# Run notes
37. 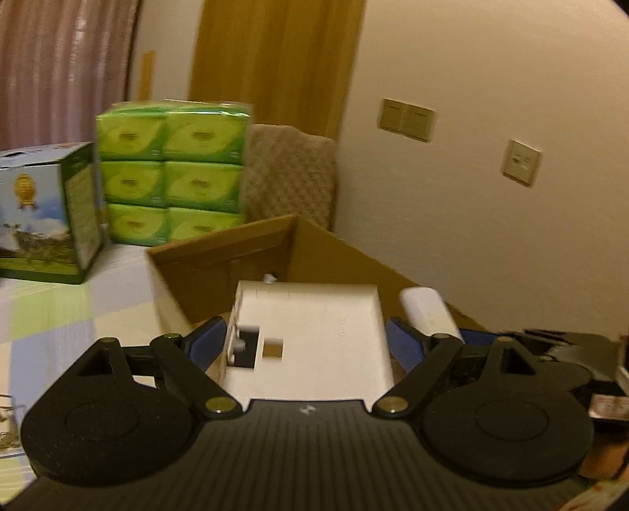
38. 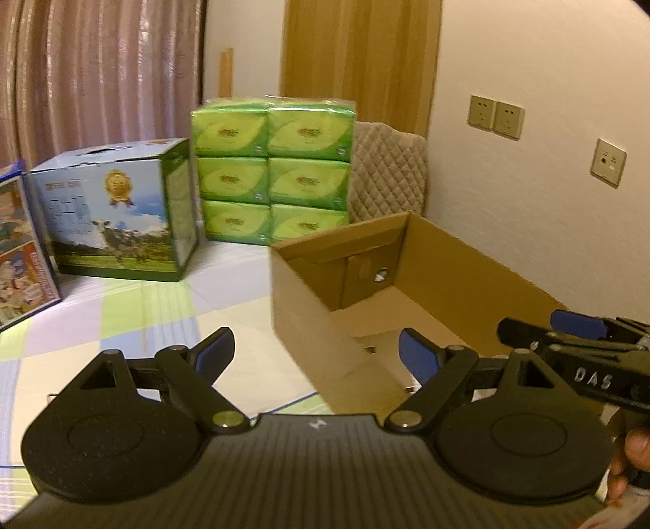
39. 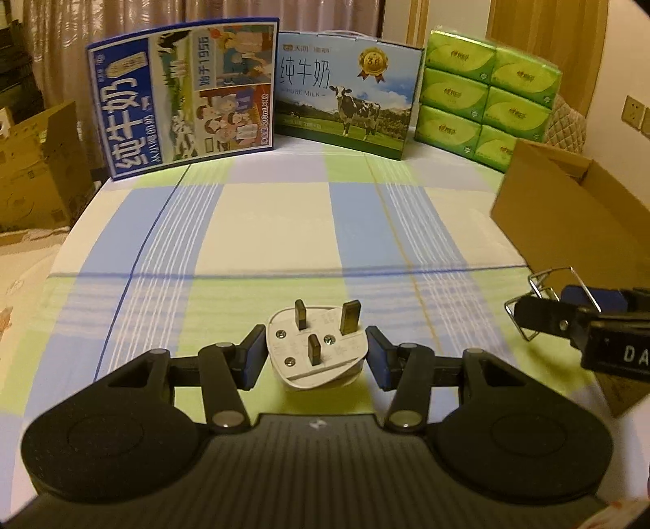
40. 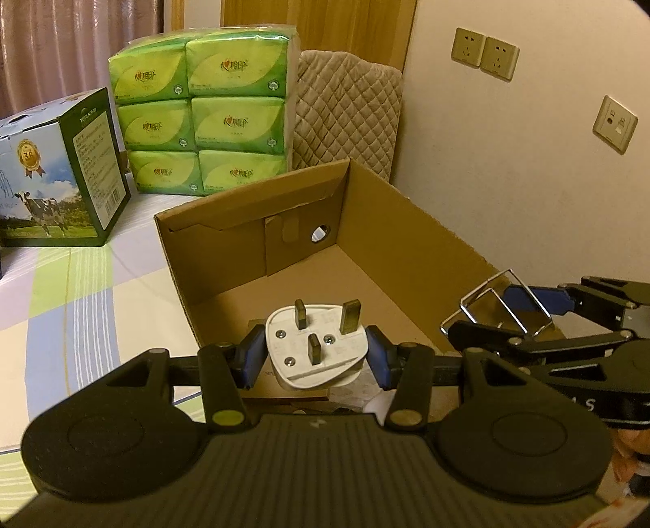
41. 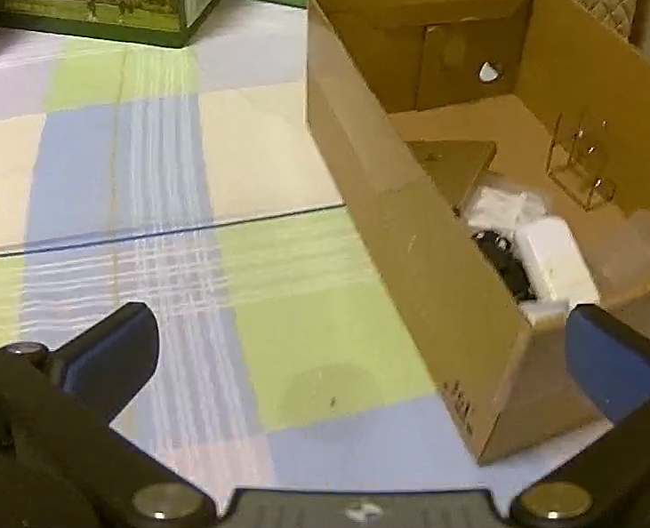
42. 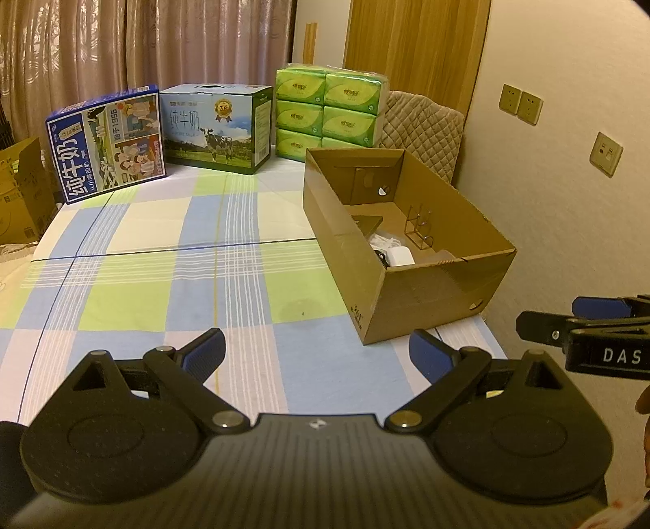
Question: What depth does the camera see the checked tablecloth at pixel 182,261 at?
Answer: 0.463 meters.

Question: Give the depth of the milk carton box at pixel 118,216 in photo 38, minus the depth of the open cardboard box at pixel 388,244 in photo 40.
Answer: 0.049 meters.

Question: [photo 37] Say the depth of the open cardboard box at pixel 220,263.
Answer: 0.342 meters.

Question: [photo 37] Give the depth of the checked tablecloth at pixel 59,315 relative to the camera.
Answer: 0.300 meters.

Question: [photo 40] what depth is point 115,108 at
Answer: 0.367 meters.

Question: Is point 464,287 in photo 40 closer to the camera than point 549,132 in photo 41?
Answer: Yes.

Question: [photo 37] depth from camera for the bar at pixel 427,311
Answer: 0.221 meters.

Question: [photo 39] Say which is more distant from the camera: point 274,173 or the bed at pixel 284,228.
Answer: Point 274,173.

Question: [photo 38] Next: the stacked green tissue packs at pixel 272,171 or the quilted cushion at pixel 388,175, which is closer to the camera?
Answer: The stacked green tissue packs.

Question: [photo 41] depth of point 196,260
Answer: 0.462 meters.

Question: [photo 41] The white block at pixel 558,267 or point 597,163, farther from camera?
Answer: Point 597,163.

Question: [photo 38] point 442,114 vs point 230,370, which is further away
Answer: Point 442,114.

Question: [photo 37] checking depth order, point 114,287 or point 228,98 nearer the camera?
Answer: Point 114,287.

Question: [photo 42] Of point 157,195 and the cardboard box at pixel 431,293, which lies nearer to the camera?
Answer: The cardboard box at pixel 431,293.

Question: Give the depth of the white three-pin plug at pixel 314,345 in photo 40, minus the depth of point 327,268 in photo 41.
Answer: -0.342 meters.

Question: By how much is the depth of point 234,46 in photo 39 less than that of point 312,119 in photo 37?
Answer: 0.450 meters.

